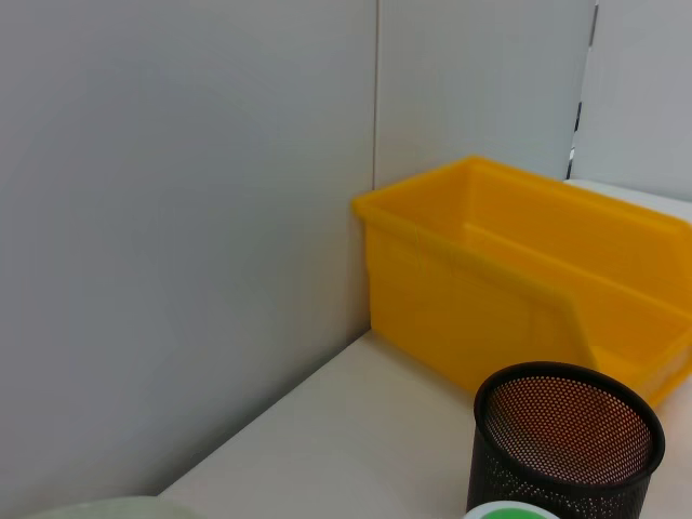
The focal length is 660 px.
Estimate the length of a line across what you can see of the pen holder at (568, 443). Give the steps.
True size ≈ 8.1 cm
Opposite edges: (474, 440), (664, 440)
Size in pixels = 664 - 474 = 190 px
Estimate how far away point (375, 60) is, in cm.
45.6
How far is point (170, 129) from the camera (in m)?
0.341
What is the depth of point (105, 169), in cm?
31.9
